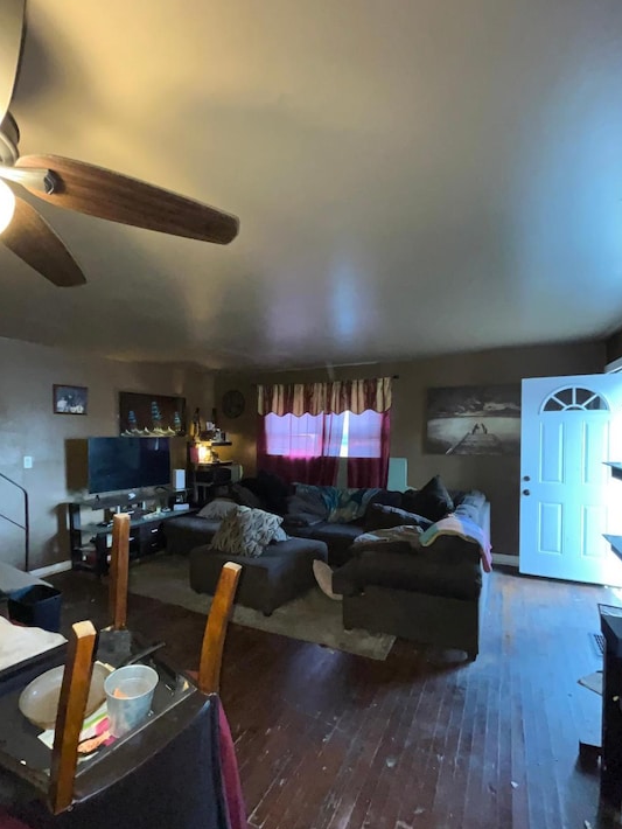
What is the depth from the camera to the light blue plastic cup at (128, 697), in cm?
99.9
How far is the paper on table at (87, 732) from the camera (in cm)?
97.6
